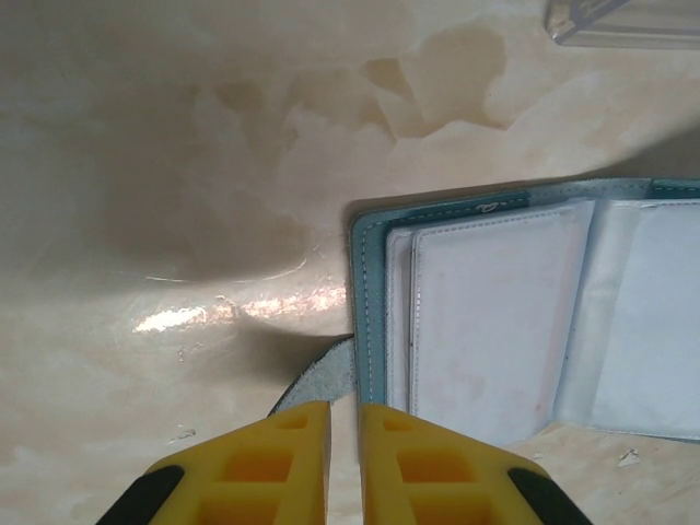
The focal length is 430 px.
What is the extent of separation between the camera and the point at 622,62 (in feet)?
0.41

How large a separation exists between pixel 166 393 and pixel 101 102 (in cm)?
8.1

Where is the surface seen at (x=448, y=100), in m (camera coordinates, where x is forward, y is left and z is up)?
(0.116, -0.029, 0.045)

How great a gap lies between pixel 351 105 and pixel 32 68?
70 mm

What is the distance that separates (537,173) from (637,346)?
75 mm

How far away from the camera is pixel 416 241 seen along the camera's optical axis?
0.12 m

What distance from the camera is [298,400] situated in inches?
5.55

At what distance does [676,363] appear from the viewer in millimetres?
157

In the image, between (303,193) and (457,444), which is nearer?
(457,444)

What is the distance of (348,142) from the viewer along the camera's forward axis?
113 mm

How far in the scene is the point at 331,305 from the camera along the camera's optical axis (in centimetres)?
13.1

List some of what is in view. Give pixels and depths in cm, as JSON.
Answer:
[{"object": "card holder", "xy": [369, 279], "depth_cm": 12.7}]

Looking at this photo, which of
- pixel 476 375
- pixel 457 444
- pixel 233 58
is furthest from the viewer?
pixel 476 375

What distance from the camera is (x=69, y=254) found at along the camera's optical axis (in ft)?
0.34

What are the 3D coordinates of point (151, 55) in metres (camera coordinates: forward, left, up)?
(0.093, 0.042, 0.046)

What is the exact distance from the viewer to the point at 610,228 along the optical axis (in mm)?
137

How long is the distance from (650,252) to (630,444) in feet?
0.42

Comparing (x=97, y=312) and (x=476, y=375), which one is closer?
(x=97, y=312)
